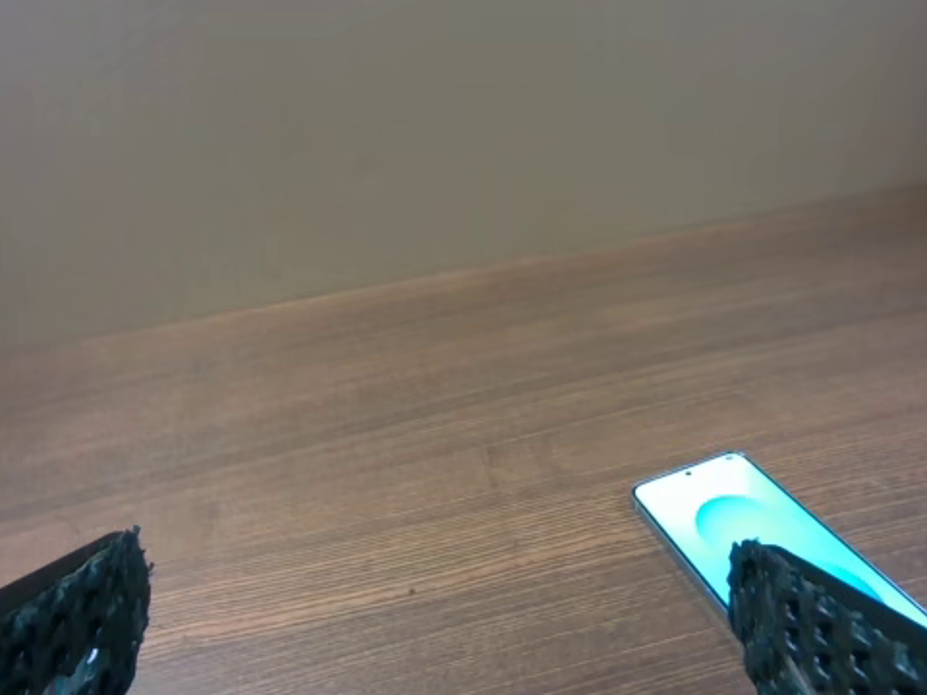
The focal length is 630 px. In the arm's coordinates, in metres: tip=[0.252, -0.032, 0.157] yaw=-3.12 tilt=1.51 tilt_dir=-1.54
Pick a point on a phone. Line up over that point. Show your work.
Phone: at (711, 502)
Spot straight below the gripper: below the image
Offset right in the image ≈ 0.111 m
Offset up in the image ≈ 0.174 m
Image right, in the arm's axes = (cos(yaw), sin(yaw)) = (cos(-3.12), sin(-3.12)) = (-1.000, -0.022)
Image up, in the arm's axes = (-sin(yaw), cos(yaw)) = (0.022, -1.000)
Move = offset right × image right + offset up × image up = 0.111 × (-1.000, -0.022) + 0.174 × (0.022, -1.000) = (-0.107, -0.176) m
Goal = tip + move = (0.252, -0.032) + (-0.107, -0.176) = (0.145, -0.208) m
Length of the move = √((-0.107)² + (-0.176)²) = 0.206 m
Lined up already (within 0.02 m)? 0.206 ≥ 0.02, so no
